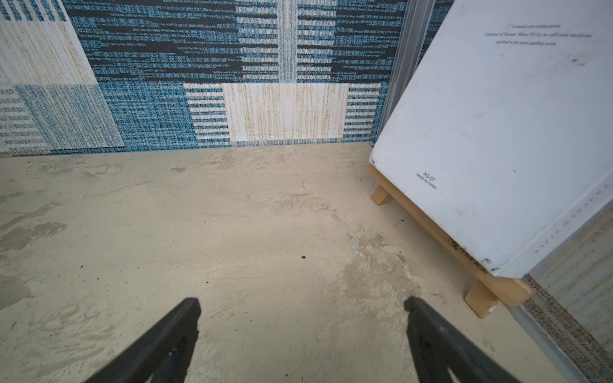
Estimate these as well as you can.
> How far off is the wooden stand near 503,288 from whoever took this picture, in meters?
0.172 meters
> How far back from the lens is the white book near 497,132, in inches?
7.0 inches
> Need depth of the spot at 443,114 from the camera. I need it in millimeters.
215 millimeters
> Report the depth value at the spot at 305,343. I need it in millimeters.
182 millimeters
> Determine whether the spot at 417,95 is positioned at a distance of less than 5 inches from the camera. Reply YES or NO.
NO
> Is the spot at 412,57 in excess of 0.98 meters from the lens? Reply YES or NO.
NO
